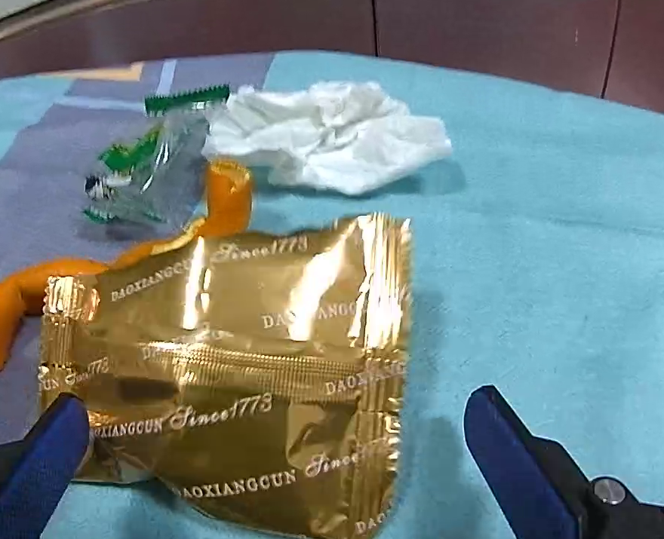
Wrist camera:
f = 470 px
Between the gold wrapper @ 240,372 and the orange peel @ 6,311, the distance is 10.6 centimeters.
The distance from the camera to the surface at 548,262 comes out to 15.6 centimeters.
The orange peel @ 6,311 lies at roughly 14.1 centimeters from the camera.
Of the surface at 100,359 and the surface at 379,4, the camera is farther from the surface at 379,4.
